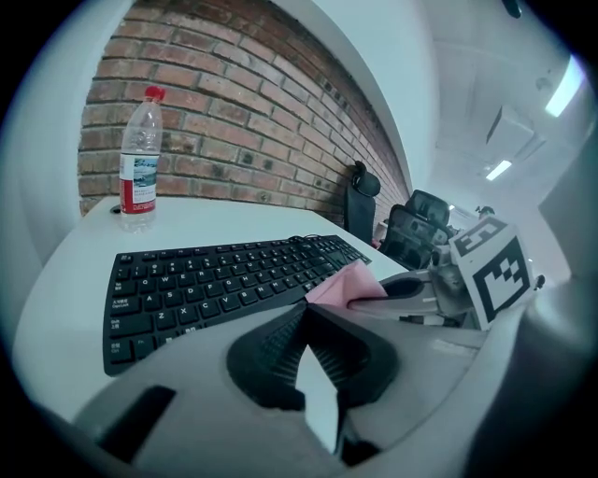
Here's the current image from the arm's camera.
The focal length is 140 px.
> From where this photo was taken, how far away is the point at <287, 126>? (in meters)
About 0.429 m from the camera.
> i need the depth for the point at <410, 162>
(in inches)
The point at <410, 162> sits about 42.9 in away.
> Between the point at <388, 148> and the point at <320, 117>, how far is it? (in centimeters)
approx 85.7 cm
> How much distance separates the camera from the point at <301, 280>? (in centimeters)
Roughly 18.2 cm.
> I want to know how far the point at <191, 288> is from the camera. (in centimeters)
It's 10.9 cm away.
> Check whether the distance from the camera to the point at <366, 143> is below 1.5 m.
Yes.
